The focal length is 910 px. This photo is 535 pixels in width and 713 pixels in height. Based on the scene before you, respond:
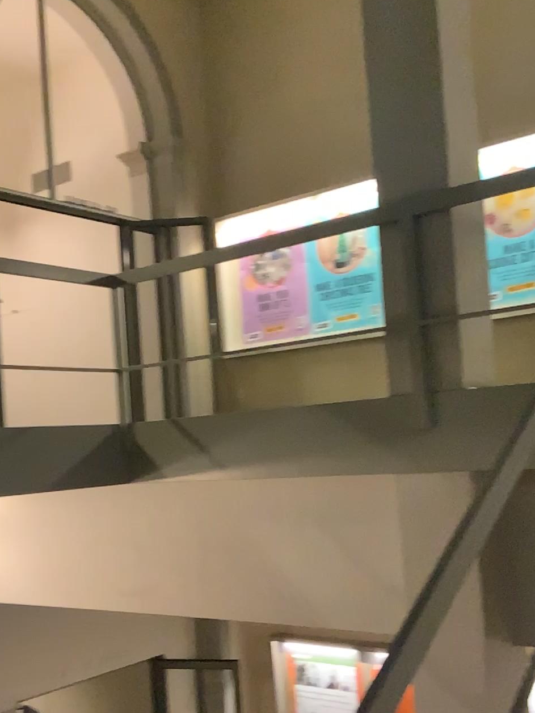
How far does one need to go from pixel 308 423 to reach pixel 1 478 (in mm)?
1589

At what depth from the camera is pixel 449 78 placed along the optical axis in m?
4.25

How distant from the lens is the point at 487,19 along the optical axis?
4.40 meters

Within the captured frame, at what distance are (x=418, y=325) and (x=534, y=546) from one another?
1.12m

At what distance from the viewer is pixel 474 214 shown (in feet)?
13.7

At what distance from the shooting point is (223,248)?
4.76 meters

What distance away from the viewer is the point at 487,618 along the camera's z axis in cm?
413

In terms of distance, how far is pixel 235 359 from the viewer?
4633 millimetres

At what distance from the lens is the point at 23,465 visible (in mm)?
4691

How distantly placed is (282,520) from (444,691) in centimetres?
126

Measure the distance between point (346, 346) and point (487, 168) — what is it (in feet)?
3.37

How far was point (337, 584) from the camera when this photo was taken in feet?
15.5

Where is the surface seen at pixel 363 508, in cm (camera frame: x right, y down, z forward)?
(48, 76, 451)

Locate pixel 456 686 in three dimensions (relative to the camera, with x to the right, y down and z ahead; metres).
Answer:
(0.83, 1.44, 3.91)

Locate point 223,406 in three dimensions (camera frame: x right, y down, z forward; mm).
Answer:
(-234, 263, 4777)

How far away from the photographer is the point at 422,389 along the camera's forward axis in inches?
165
